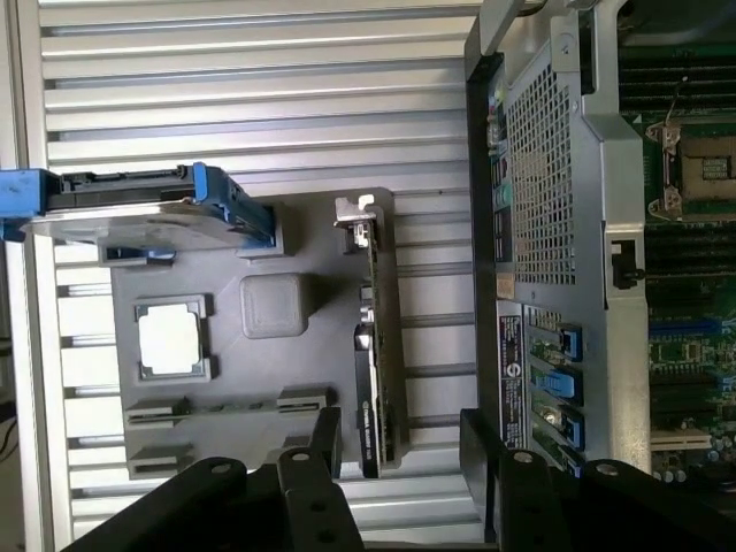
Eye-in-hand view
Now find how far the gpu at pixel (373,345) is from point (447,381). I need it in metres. 0.107 metres
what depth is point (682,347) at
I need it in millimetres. 331 millimetres
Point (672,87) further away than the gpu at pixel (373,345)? yep
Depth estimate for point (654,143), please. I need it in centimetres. 32.7 centimetres
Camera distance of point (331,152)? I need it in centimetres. 35.0 centimetres
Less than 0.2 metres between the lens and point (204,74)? nope
